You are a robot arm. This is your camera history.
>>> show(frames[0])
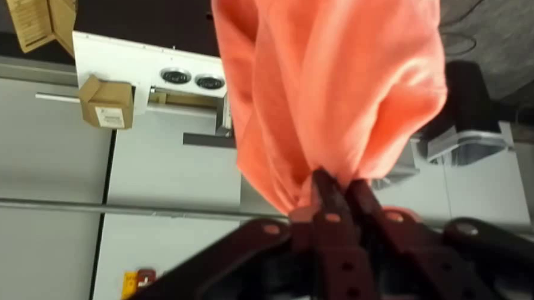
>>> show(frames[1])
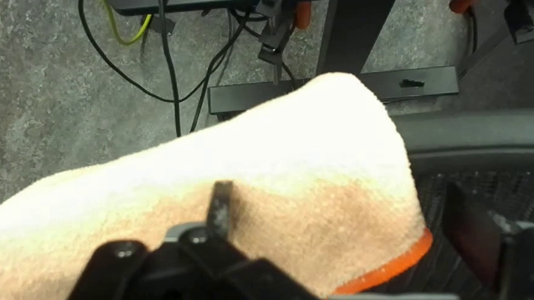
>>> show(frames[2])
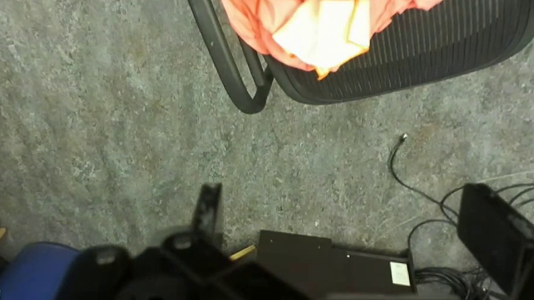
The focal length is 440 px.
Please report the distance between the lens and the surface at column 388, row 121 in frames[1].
About 15.9 cm
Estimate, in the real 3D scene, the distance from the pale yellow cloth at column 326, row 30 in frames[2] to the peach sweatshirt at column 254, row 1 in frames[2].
About 14.0 cm
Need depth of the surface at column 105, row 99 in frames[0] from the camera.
About 199.1 cm
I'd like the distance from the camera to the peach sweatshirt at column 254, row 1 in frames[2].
About 74.9 cm
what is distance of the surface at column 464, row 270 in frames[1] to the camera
About 22.4 cm
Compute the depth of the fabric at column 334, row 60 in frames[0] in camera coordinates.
About 14.8 cm
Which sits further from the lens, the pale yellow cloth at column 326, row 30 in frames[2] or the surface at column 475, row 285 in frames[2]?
The surface at column 475, row 285 in frames[2]
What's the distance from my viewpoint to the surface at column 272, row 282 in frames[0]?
About 12.1 cm
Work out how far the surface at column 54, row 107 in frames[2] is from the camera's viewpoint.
About 164.4 cm
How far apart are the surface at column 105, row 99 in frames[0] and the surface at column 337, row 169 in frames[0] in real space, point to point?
About 200.4 cm
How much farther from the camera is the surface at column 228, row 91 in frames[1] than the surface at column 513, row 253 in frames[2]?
99.3 cm
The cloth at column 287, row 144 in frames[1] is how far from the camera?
About 15.9 cm
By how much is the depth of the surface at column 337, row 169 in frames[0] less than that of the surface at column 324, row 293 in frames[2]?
156.5 cm
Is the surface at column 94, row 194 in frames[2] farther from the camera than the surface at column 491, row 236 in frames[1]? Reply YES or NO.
YES
